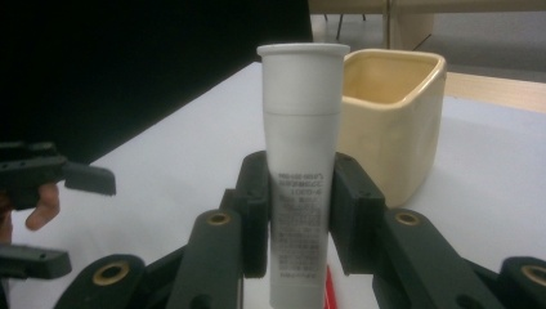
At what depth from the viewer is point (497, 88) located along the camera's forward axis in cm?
37.3

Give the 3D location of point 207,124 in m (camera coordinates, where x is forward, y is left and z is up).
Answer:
(0.450, 0.104, 0.049)

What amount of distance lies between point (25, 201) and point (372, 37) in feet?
7.836

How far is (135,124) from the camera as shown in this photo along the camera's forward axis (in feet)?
2.918

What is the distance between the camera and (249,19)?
1.102 metres

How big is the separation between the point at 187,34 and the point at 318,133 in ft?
3.259

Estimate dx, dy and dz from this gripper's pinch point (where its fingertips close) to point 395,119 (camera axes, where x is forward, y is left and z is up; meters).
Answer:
(0.070, -0.072, 0.030)

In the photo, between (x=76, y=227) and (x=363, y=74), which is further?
(x=76, y=227)

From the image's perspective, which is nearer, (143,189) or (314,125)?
(314,125)

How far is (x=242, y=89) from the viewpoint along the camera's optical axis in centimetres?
51.6

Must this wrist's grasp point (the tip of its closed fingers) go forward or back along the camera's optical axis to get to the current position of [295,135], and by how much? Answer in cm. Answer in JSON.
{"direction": "back", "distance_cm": 3.6}

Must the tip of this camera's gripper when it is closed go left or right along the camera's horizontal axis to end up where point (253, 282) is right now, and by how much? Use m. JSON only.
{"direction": "left", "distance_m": 0.025}

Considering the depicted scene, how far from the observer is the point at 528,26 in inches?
69.97

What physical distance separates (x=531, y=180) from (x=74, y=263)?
447 mm

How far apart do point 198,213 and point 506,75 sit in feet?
5.910

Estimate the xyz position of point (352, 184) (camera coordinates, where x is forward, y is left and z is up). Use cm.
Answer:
(7.5, -2.1, -0.8)

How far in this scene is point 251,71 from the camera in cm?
56.8

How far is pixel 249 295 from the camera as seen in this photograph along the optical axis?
0.225 m

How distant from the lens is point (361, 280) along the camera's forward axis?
0.212 m

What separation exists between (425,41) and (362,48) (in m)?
0.424

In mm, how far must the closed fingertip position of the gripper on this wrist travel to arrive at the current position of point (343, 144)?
128

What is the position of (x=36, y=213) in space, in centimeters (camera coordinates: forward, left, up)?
(23.4, 19.8, -4.9)

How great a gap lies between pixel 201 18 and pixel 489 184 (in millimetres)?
971

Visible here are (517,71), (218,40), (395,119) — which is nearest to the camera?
(395,119)

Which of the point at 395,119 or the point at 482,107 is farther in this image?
the point at 482,107

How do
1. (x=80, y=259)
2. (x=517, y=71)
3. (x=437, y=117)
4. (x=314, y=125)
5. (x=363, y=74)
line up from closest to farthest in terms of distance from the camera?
(x=314, y=125) < (x=437, y=117) < (x=363, y=74) < (x=80, y=259) < (x=517, y=71)

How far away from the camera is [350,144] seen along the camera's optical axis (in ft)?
0.729
